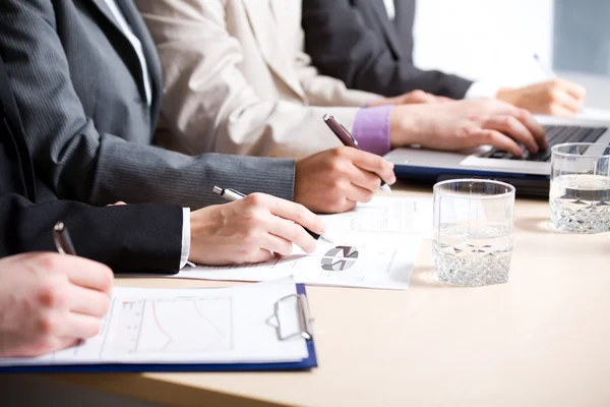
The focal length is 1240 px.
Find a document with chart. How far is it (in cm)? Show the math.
Position in the image: (353, 249)
Edges: (172, 276), (430, 229)
Span in the image = sqrt((430 - 172)^2 + (276 - 229)^2) = 262 px
True span: about 24.2 cm
Depth = focal length * true span / span in the image = 1240 * 24.2 / 262 = 114.5 cm
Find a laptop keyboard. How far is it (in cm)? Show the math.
Position in the image: (553, 140)
Edges: (482, 157), (606, 127)
Span in the image = sqrt((606 - 482)^2 + (157 - 127)^2) = 128 px
True span: about 15.4 cm
Depth = focal length * true span / span in the image = 1240 * 15.4 / 128 = 149.2 cm
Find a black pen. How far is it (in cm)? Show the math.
Position in the image: (240, 195)
Edges: (214, 187), (333, 243)
Span in the image = sqrt((333 - 214)^2 + (243 - 187)^2) = 132 px
True span: about 12.8 cm
Depth = focal length * true span / span in the image = 1240 * 12.8 / 132 = 120.2 cm
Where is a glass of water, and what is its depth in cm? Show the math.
Position in the image: (473, 231)
Edges: (471, 285), (475, 179)
Span in the image = sqrt((475 - 471)^2 + (285 - 179)^2) = 106 px
True span: about 9.2 cm
Depth = focal length * true span / span in the image = 1240 * 9.2 / 106 = 107.6 cm
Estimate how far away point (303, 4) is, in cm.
189.0
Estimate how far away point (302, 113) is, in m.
1.480
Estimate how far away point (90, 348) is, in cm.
94.7
